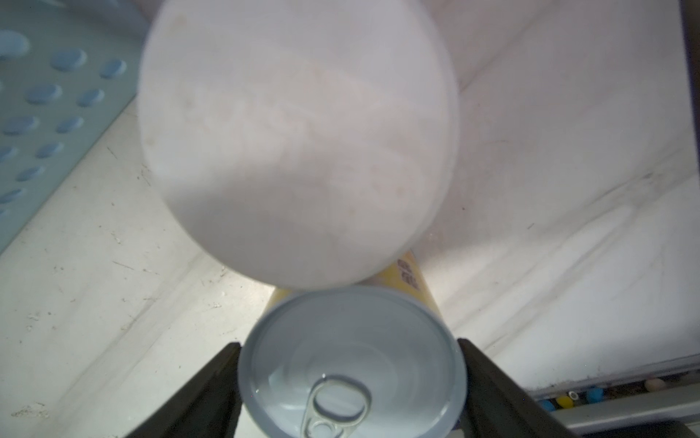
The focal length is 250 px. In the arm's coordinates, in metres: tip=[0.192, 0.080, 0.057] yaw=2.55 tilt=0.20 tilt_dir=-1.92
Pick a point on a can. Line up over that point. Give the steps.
Can: at (351, 362)
Spot straight below the gripper: (347, 354)
Gap right in the picture ≈ 0.002 m
Gap up in the picture ≈ 0.008 m (measured in the arm's xy plane; from this camera angle, the point appears below the landing spot)
Picture right, in the arm's axes = (cos(yaw), sin(yaw)) = (cos(2.55), sin(2.55)) = (-0.830, 0.558)
Picture up, in the arm's axes = (-sin(yaw), cos(yaw)) = (-0.558, -0.830)
Move = gap right × picture right + gap up × picture up = 0.002 × (-0.830, 0.558) + 0.008 × (-0.558, -0.830) = (-0.006, -0.006) m
Goal = tip + move = (0.192, 0.080) + (-0.006, -0.006) = (0.186, 0.074) m
Distance to move = √((-0.006)² + (-0.006)²) = 0.008 m
Lined up before moving (within 0.02 m)? 0.008 < 0.02, so yes
